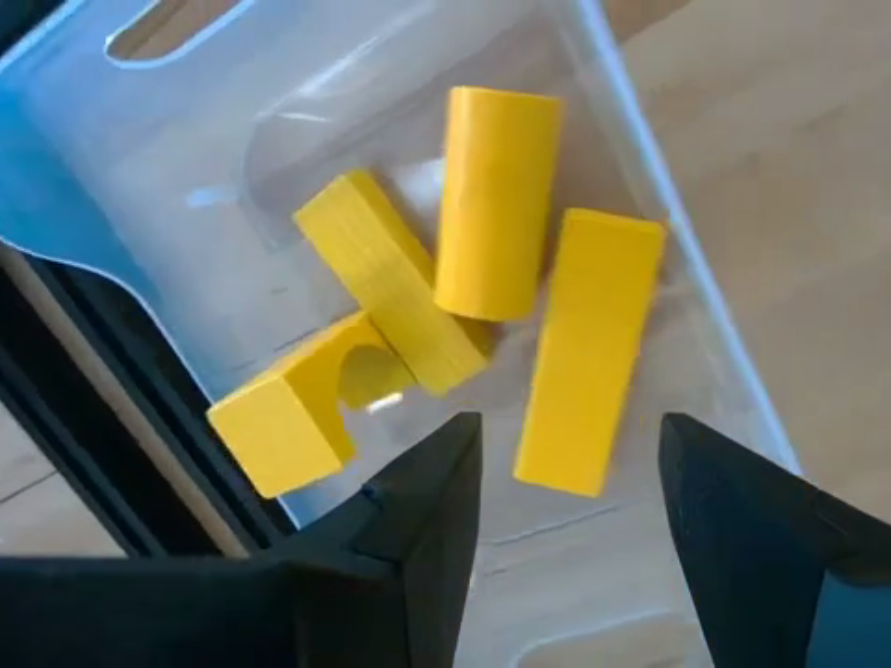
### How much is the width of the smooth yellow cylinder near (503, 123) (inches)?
1.1 in

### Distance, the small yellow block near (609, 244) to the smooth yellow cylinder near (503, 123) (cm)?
4.4 cm

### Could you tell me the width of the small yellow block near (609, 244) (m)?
0.028 m

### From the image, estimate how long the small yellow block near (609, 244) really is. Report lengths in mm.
90 mm

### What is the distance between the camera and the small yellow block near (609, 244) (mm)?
170 mm

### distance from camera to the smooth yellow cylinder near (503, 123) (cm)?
15.4 cm

